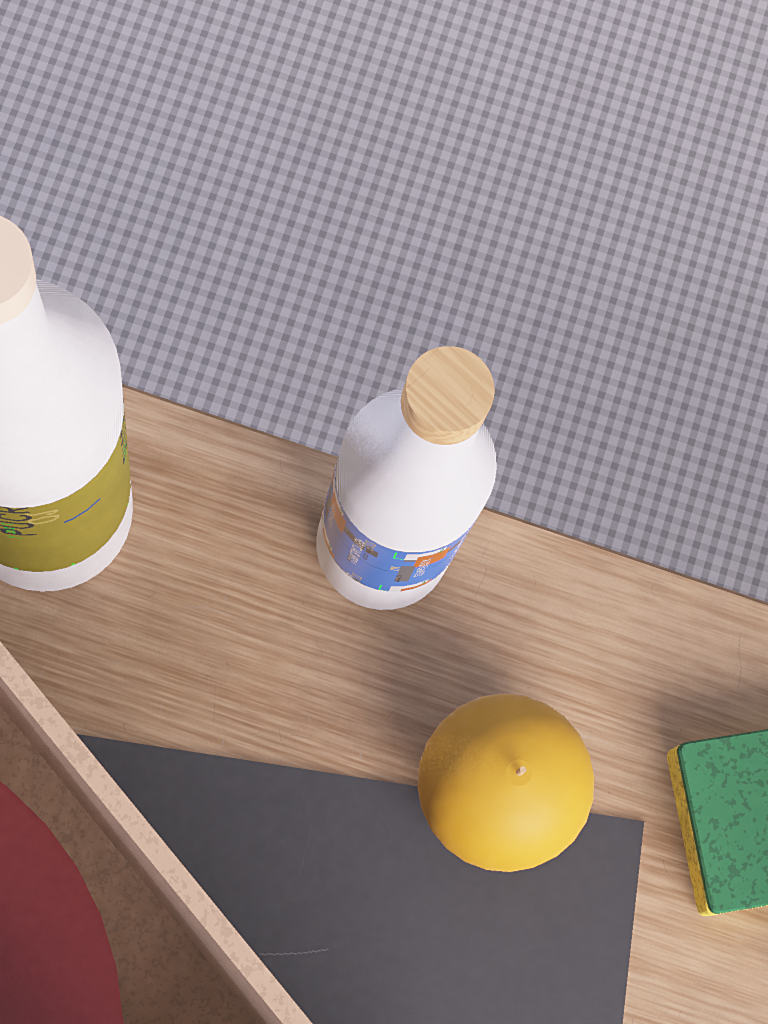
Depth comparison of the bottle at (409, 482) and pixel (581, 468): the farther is pixel (581, 468).
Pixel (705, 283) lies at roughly 1.63 meters from the camera.
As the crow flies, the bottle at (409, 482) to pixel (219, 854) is 0.22 meters.
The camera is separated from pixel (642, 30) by 1.68 meters.
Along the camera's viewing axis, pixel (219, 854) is 0.86 meters out.
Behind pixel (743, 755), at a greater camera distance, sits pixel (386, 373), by 0.72 meters.
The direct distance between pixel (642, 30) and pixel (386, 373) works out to 0.37 meters.
